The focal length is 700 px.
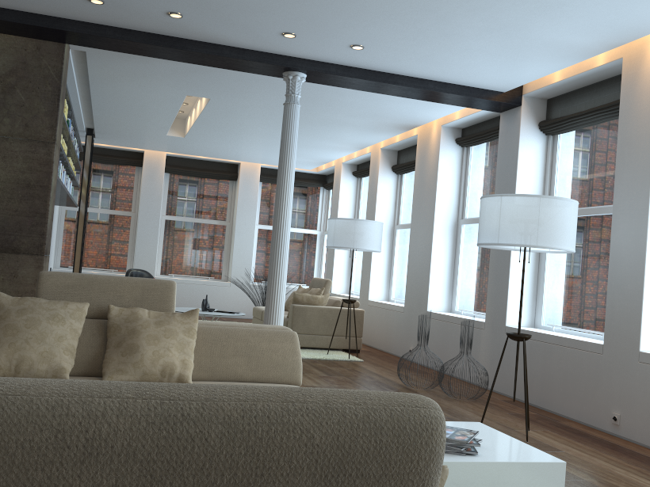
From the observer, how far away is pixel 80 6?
18.1 feet

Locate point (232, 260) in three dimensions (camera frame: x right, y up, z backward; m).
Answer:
(-1.78, -0.33, -13.47)

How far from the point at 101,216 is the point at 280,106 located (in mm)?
6004

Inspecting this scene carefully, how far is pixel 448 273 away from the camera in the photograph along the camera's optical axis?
883 cm

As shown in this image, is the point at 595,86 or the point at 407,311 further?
the point at 407,311

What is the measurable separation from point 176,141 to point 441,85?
5979 mm

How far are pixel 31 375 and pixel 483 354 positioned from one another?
4.94m

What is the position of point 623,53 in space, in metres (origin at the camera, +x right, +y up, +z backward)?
(2.41, 1.54, -5.74)

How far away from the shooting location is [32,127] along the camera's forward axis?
614cm

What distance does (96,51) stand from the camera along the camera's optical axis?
265 inches

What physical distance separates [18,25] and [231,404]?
592cm

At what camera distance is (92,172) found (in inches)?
515

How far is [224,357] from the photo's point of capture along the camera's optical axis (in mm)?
4108

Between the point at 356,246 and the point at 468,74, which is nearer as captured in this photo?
the point at 468,74

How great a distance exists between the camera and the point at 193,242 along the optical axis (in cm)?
1358

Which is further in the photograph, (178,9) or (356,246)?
(356,246)

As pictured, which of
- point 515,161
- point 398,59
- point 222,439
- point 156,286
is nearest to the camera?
point 222,439

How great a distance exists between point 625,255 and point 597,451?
5.12 feet

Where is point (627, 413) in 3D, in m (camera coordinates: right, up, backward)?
(2.27, -1.28, -5.34)

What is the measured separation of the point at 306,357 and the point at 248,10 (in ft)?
14.4

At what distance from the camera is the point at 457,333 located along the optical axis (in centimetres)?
794

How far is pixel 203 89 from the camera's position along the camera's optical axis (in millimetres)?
7889

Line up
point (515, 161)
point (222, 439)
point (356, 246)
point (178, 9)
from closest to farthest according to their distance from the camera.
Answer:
point (222, 439), point (178, 9), point (515, 161), point (356, 246)
